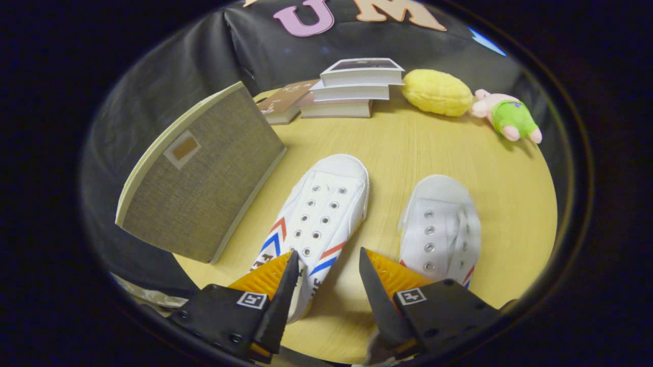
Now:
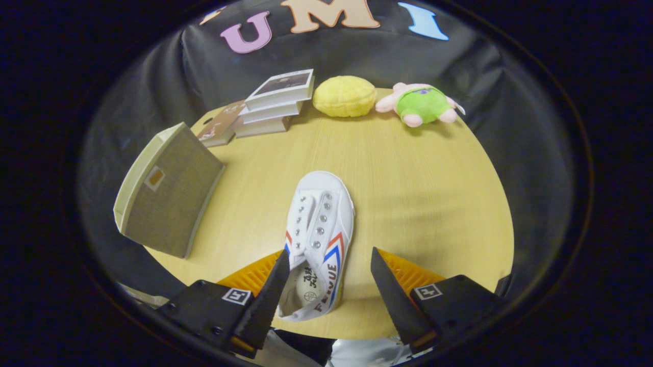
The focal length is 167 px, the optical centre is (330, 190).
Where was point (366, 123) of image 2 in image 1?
[461, 126]
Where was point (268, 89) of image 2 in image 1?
[346, 67]
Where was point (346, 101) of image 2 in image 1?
[447, 95]
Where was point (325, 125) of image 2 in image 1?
[417, 119]
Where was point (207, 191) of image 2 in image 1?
[256, 179]
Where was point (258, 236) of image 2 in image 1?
hidden
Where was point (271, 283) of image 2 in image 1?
on the gripper
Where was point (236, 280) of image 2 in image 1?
on the gripper
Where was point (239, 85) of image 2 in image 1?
[299, 68]
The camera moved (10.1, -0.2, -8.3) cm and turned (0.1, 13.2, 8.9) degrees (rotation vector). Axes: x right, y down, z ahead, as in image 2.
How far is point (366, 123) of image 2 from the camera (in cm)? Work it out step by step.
Same point in image 1: (461, 126)
Lens distortion: too large to triangulate
Depth by eye ~ 38.4 cm
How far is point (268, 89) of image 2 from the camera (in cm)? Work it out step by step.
Same point in image 1: (346, 67)
Lens distortion: too large to triangulate
Depth by eye ~ 36.0 cm
